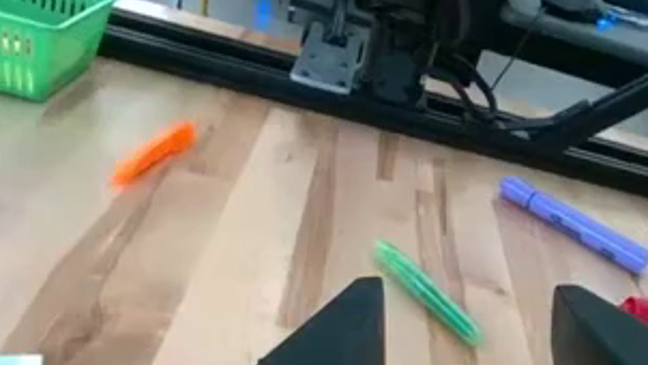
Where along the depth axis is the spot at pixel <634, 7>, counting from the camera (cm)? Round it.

105 centimeters

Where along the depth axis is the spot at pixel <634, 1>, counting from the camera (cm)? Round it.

106 centimeters

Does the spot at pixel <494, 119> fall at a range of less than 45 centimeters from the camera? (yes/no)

no

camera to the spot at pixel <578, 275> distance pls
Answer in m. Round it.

0.43 meters

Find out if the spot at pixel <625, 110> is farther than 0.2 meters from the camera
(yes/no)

yes

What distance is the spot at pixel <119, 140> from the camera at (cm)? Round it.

45 centimeters

